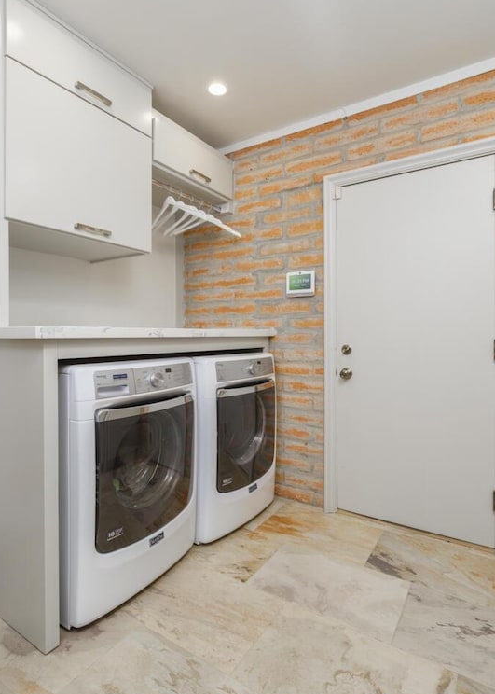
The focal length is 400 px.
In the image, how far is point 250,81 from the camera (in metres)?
2.08

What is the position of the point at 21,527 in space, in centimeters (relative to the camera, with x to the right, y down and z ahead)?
(-75, 60, 130)

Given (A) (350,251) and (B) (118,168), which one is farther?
(A) (350,251)

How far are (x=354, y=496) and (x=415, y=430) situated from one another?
1.73ft

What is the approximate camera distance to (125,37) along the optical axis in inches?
68.5

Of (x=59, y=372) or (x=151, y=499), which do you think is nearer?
(x=59, y=372)

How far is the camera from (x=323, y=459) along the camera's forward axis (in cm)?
240

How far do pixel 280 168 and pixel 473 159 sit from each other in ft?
3.53

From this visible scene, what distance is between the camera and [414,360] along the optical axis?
2.15m

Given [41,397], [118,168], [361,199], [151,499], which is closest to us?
[41,397]

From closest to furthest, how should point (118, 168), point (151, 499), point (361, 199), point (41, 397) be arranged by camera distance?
point (41, 397) → point (151, 499) → point (118, 168) → point (361, 199)

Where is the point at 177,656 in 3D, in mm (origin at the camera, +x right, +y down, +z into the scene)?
(-223, 980, 1253)

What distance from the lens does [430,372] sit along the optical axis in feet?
6.91

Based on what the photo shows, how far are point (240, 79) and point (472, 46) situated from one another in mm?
1077

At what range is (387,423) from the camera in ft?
7.29

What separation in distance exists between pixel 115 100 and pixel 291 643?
2.33 m

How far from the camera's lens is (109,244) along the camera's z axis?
1918 mm

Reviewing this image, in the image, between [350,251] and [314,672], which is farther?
[350,251]

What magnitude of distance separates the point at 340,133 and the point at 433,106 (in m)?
0.49

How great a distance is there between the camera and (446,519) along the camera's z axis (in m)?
2.06

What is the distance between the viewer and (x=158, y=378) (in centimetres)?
152

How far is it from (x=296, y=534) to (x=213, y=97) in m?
2.40

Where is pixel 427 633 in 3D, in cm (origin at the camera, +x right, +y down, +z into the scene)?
(62, 99, 139)
